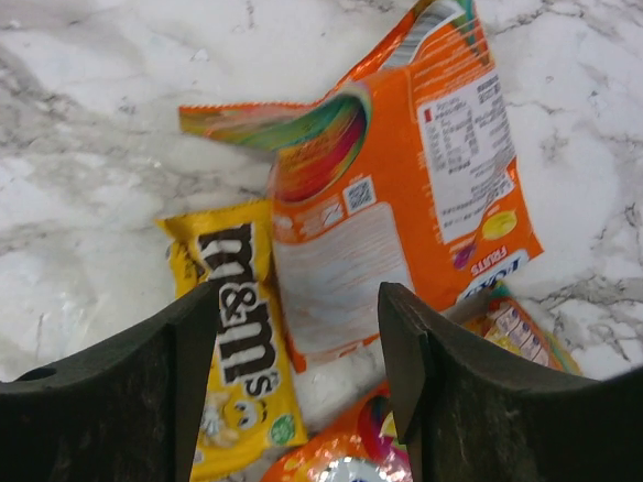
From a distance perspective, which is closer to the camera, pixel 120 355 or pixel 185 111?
pixel 120 355

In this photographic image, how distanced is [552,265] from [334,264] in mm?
133

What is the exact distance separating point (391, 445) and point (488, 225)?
4.38 inches

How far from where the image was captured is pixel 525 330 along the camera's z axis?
20.4 cm

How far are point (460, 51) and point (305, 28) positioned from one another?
8.0cm

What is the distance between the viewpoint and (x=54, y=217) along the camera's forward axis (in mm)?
197

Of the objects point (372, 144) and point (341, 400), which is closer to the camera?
point (372, 144)

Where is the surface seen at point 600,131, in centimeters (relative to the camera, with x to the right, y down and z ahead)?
(14.7, -5.8, 22.6)

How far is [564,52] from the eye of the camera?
218mm

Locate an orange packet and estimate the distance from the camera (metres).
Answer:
(404, 189), 0.168 metres

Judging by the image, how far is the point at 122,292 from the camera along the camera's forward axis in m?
0.20

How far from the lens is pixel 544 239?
22.9 cm

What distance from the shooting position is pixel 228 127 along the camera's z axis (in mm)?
153

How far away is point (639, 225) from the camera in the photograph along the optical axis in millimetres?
235

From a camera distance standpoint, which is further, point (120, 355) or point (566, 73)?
point (566, 73)

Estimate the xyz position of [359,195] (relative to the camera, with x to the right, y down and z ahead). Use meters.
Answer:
(0.014, -0.017, 0.160)

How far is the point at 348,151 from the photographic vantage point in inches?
5.83

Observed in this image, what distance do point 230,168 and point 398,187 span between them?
83 millimetres
